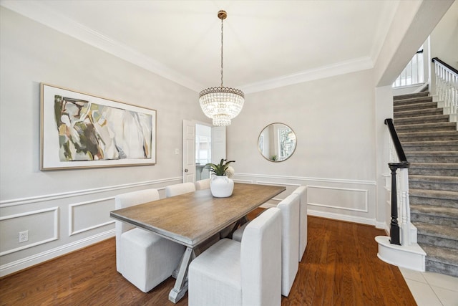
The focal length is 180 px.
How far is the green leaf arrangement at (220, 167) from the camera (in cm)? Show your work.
Opposite edges: (204, 167), (229, 171)
Real span ≈ 30.9 cm
Span in the image = sqrt((229 - 204)^2 + (171 - 167)^2) = 25 px
Depth = focal length * real span / span in the image = 180 * 30.9 / 25 = 222.5 cm
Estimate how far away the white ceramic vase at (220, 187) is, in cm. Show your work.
Opposite edges: (209, 186), (234, 186)
Real span ≈ 28.7 cm
Span in the image = 234 - 209 = 25 px
Depth = focal length * real span / span in the image = 180 * 28.7 / 25 = 206.6 cm
